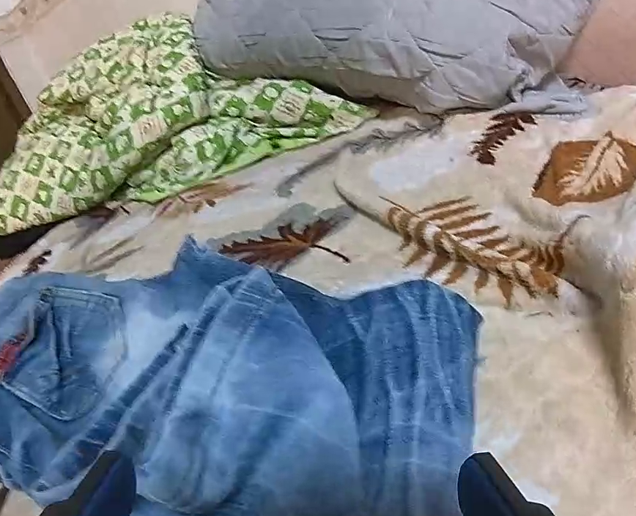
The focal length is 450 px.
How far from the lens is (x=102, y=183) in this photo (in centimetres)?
59.4

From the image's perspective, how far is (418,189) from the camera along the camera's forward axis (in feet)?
1.288

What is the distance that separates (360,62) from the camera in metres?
0.504

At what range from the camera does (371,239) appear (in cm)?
34.7

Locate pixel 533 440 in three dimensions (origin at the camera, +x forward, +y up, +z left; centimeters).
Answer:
(17.3, -7.7, -9.8)

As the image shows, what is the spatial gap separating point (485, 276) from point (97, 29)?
118.0cm

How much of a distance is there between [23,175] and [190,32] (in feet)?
1.192

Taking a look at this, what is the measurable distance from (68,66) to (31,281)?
0.585 metres

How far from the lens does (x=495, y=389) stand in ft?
0.669

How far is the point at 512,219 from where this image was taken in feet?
1.035

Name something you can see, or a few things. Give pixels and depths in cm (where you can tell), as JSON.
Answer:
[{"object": "back pocket", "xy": [65, 351], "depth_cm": 28.6}, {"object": "folded jeans", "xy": [226, 397]}, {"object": "leaf-print blanket", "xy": [614, 252], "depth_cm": 18.8}]

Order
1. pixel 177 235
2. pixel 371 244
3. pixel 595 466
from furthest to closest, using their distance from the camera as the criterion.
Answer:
pixel 177 235 > pixel 371 244 > pixel 595 466

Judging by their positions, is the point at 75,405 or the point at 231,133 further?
the point at 231,133

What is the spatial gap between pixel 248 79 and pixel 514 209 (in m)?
0.467

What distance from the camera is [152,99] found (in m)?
0.592

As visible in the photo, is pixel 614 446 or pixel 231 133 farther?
pixel 231 133

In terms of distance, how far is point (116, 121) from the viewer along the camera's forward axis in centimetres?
58.6

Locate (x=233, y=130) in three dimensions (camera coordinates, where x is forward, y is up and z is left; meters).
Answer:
(0.593, 0.176, 0.112)
